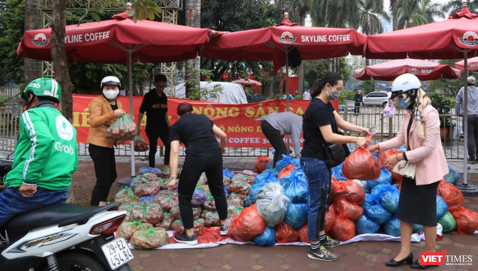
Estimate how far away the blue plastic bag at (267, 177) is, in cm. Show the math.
Opposite edges: (252, 182), (278, 179)
Real size ≈ 37.0 cm
Size in the image = √((278 - 252)² + (182 - 179)²) = 26 px
Focal length ≈ 400 px
Distance = focal length · real size / size in the image = 400 · 37.0 / 26 = 569.2 cm
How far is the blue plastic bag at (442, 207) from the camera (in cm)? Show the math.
Opposite edges: (437, 195), (437, 220)
Real size ≈ 29.7 cm
Size in the image = 220 - 195 = 25 px
Distance = focal length · real size / size in the image = 400 · 29.7 / 25 = 475.2 cm
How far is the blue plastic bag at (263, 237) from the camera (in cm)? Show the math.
Opposite edges: (251, 240), (276, 240)
Real size ≈ 28.1 cm
Size in the image = 276 - 251 = 25 px
Distance = focal length · real size / size in the image = 400 · 28.1 / 25 = 449.6 cm
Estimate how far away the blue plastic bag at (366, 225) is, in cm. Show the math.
Opposite edges: (355, 226), (380, 226)
Real size ≈ 28.8 cm
Size in the image = 380 - 355 = 25 px
Distance = focal length · real size / size in the image = 400 · 28.8 / 25 = 460.8 cm
